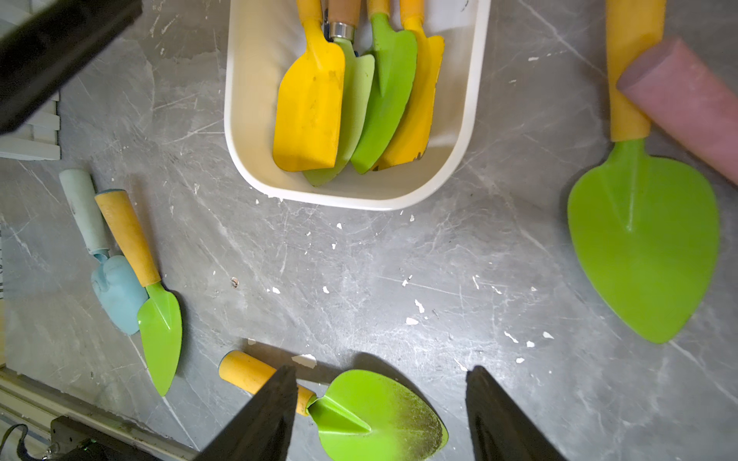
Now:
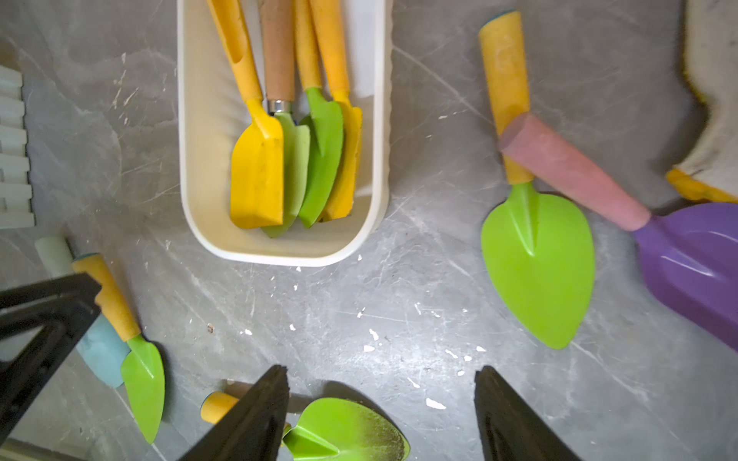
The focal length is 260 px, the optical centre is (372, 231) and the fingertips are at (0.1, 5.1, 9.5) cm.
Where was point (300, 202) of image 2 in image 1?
[354, 145]
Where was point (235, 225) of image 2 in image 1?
[277, 165]
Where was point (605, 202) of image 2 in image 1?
out of view
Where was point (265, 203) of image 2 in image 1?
[314, 143]
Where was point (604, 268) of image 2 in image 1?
[724, 254]
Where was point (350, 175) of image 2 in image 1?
[418, 118]
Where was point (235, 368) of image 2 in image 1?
[257, 327]
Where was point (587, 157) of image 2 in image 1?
out of view
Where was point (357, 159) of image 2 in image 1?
[431, 99]
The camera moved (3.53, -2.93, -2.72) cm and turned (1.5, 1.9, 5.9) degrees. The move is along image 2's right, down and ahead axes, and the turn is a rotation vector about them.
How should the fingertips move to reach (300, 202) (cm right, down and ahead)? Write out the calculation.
In image 1: (354, 145)
Lens distortion: small
Corrected for the turn = (354, 145) rotated by (-1.5, -1.9, -5.9) degrees = (337, 155)
Parallax in y = 155 - 202 = -47 px
Pixels from centre = 155 - 231 = -76 px
Depth = (focal length * move down - pixels from centre * move ahead) / parallax = (260 * (-2.93) - (-76) * (-2.72)) / (-47) = (-761.8 - 206.72) / (-47) = -968.52 / (-47) = 20.6 cm
Right of the camera ~ -5.7 cm
Down from the camera ~ -2.1 cm
From the fingertips = (right, down, depth) - fingertips = (-5.7, -2.1, 20.6) - (0.1, 5.1, 9.5) = (-5.8, -7.2, 11.1) cm
If I closed now, would that point be between the fingertips? no
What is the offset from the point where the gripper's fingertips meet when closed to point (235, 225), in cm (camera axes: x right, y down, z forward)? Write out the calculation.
In image 1: (277, 165)
Lens distortion: small, but non-square pixels can throw off triangulation
Depth by eye ~ 22.9 cm
Right of the camera = (x - centre x) * depth / focal length = (235 - 372) * 22.9 / 260 = -12.1 cm
Down from the camera = (y - centre y) * depth / focal length = (225 - 231) * 22.9 / 260 = -0.5 cm
From the fingertips = (right, down, depth) - fingertips = (-12.1, -0.5, 22.9) - (0.1, 5.1, 9.5) = (-12.2, -5.6, 13.4) cm
If I closed now, would that point be between the fingertips? no
